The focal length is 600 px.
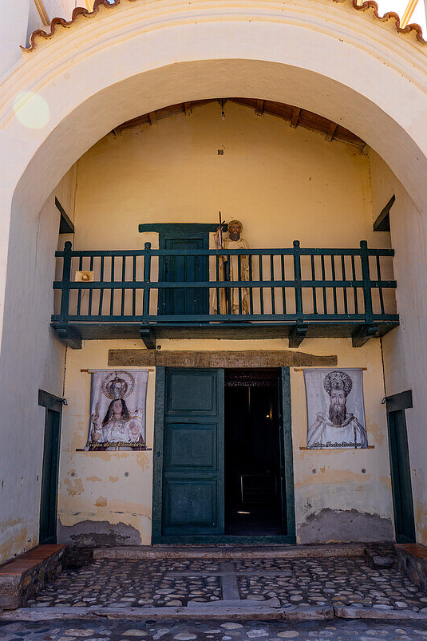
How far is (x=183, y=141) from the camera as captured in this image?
8899 millimetres

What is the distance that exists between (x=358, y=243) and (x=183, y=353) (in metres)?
2.95

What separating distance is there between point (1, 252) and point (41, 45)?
6.93ft

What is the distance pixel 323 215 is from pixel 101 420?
14.0 ft

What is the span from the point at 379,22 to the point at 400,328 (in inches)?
138

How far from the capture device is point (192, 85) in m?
6.56

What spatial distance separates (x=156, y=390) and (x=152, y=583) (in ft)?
8.51

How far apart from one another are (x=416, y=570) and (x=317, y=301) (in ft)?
11.8

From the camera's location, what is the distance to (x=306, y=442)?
26.4 feet

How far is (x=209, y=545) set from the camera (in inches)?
306

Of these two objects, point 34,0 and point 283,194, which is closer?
point 34,0

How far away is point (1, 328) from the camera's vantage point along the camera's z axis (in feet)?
18.0

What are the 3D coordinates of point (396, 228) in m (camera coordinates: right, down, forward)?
(2.31, -1.16, 7.52)

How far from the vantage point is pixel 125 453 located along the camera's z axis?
8009mm

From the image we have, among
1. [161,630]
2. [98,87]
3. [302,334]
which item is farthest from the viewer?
[302,334]

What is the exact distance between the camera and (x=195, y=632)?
15.6ft

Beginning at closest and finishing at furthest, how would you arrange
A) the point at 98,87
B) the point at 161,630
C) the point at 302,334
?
the point at 161,630 → the point at 98,87 → the point at 302,334

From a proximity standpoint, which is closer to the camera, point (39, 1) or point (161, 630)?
point (161, 630)

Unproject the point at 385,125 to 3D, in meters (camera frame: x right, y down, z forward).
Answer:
(1.77, -2.00, 6.09)

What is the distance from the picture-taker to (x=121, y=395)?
8152mm

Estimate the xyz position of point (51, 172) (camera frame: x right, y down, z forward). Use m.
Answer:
(-1.74, -1.58, 6.40)

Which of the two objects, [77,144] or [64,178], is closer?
[77,144]

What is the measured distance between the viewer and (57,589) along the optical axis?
5.95 meters
